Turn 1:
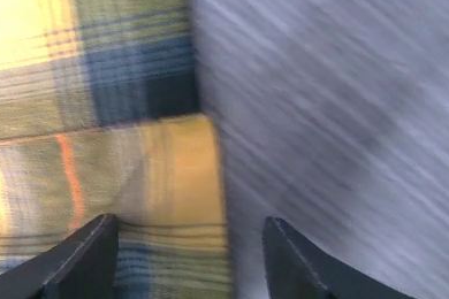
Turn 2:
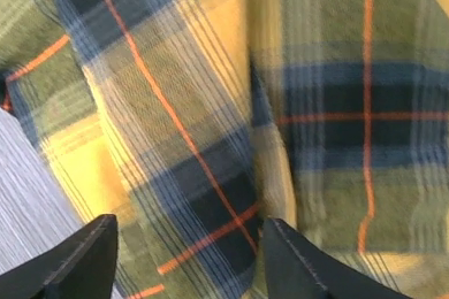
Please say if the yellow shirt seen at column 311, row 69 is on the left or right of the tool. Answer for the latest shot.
right
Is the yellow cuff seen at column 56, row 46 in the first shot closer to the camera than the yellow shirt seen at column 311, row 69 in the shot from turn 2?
yes
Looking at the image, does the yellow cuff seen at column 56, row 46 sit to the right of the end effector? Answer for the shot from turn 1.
no
